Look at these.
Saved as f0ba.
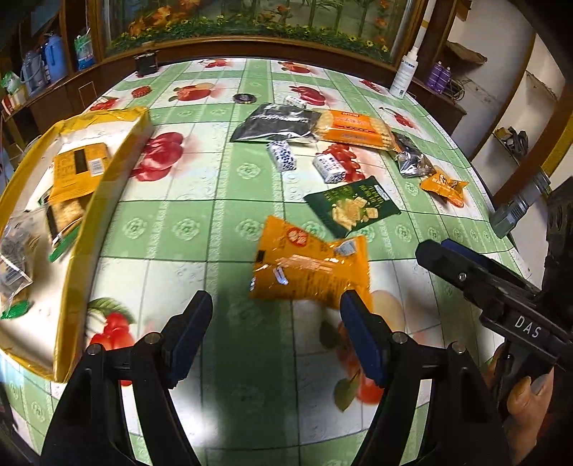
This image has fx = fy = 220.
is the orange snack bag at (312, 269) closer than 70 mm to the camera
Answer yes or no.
no
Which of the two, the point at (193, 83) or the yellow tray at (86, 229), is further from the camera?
the point at (193, 83)
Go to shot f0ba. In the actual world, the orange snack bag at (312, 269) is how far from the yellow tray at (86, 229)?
168 mm
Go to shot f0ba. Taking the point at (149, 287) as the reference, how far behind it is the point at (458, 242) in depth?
65 mm
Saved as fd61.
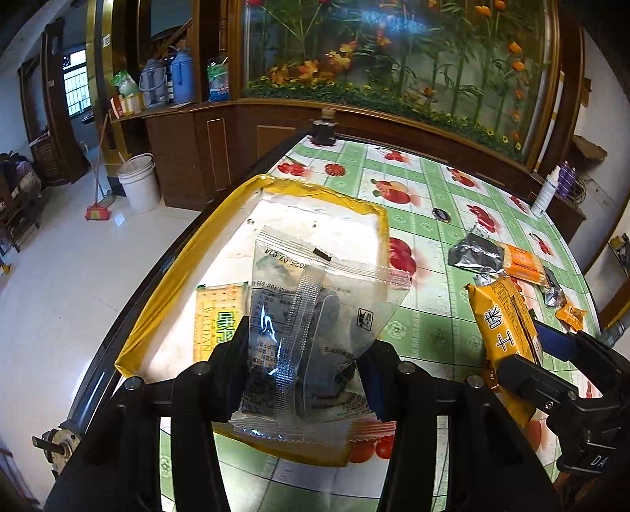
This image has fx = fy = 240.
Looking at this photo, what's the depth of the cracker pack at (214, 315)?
197 mm
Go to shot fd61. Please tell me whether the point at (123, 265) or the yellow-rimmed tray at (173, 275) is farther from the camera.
the point at (123, 265)
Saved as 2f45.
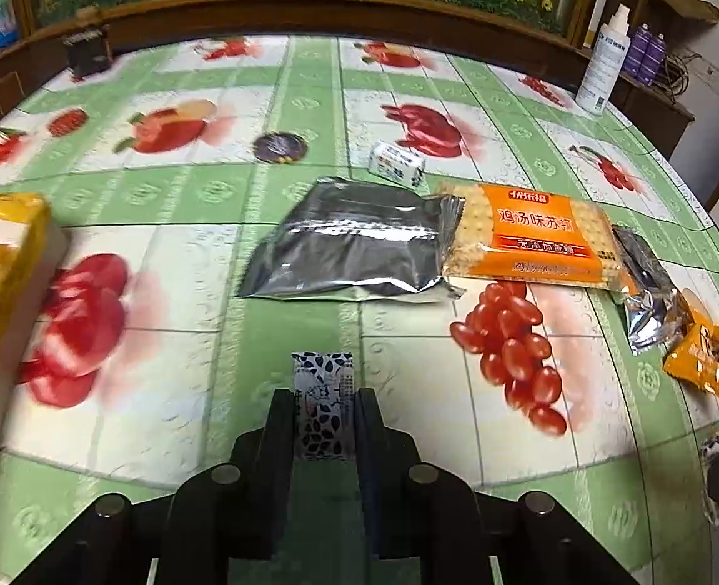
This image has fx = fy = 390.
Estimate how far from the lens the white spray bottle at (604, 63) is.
367 mm
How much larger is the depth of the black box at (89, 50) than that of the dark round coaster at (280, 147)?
68 mm
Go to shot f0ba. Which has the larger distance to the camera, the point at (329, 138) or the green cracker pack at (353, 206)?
the point at (329, 138)
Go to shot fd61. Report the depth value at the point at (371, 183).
422 mm
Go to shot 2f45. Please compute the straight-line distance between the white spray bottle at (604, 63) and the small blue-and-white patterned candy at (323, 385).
538 mm
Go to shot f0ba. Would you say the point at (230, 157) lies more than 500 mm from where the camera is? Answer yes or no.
no
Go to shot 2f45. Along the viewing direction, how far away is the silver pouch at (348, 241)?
166 mm
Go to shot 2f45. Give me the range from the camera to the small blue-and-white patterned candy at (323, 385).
120 mm
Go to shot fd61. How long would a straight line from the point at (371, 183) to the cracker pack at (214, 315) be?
356 mm
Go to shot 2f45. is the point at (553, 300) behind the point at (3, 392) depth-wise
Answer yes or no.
yes
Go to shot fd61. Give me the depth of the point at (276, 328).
95 mm
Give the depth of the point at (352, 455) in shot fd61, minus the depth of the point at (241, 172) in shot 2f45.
-85 mm
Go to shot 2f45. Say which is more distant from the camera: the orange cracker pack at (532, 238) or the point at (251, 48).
the point at (251, 48)
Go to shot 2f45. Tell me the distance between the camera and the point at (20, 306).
124 mm
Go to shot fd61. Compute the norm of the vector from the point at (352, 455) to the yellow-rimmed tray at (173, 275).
216 mm
